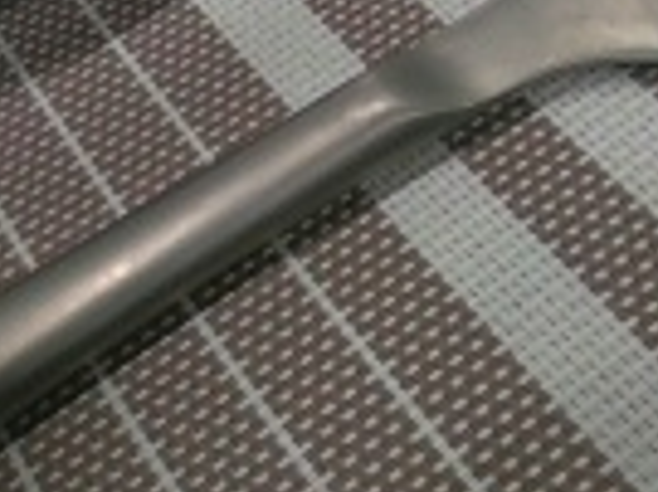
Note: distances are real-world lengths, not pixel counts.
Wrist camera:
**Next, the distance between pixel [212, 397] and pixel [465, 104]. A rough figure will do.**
Approximately 2 inches.

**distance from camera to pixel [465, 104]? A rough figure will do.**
Approximately 5 inches.

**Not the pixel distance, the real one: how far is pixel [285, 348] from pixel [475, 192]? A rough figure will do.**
Approximately 1 inch.

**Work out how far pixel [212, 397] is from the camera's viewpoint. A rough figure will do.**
Approximately 5 inches.

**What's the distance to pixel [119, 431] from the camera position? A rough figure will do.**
Approximately 5 inches.

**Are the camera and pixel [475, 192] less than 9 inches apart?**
Yes.

